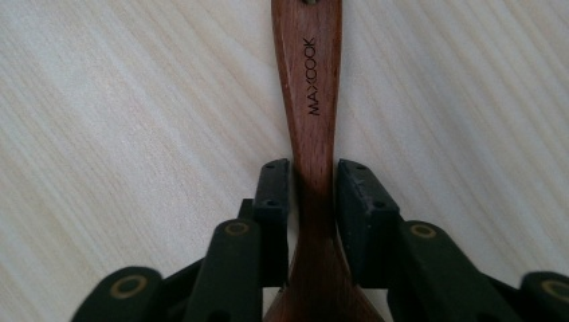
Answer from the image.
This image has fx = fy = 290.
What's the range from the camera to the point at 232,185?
Maybe 11.6 cm.
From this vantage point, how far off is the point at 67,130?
The depth is 11.3 cm.
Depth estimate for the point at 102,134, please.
I'd estimate 11.4 cm.
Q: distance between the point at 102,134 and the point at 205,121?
Just about 4.1 cm.
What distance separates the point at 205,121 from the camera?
Roughly 11.5 cm from the viewpoint.
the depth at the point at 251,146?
Roughly 11.6 cm from the viewpoint.
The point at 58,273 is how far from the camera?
It's about 11.6 cm away.
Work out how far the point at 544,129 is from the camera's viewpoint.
Its depth is about 11.9 cm.
